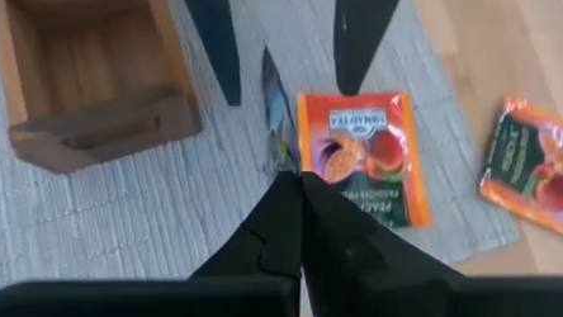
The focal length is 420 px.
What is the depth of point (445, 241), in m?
0.21
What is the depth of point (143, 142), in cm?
20.9
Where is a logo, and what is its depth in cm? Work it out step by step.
Location: (363, 121)
Edges: (330, 124), (387, 124)
Size in pixels = 387 - 330 = 57 px
True size ≈ 3.2 cm
Depth = focal length × true size / size in pixels = 420 × 3.2 / 57 = 23.6 cm
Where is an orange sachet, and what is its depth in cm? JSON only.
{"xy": [552, 178], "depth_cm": 22.8}
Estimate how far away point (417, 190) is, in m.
0.22
